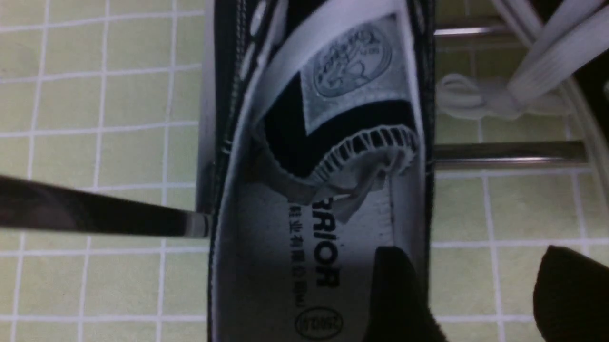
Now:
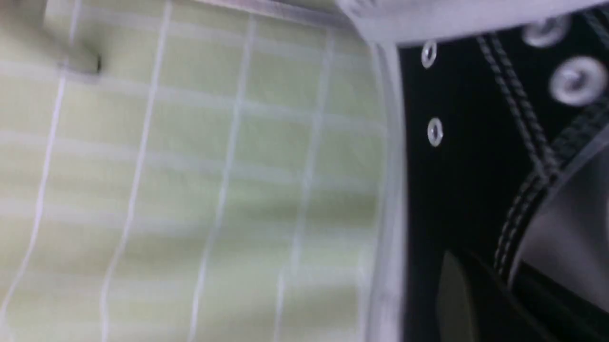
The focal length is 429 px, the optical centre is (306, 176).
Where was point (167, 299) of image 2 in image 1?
out of view
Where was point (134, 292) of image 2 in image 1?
out of view
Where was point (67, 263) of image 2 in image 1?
out of view
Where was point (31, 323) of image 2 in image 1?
out of view
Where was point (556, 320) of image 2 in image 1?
on the gripper
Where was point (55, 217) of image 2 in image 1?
out of view
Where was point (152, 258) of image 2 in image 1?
out of view
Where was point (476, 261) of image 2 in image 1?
on the gripper
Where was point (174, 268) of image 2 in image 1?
out of view
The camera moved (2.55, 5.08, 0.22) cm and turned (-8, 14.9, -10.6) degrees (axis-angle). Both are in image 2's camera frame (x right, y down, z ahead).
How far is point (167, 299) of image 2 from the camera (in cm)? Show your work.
Same point in image 1: out of view, so can't triangulate
Depth by eye ≈ 24.8 cm
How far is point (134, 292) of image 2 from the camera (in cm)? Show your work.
Same point in image 1: out of view, so can't triangulate
Depth by eye ≈ 24.6 cm
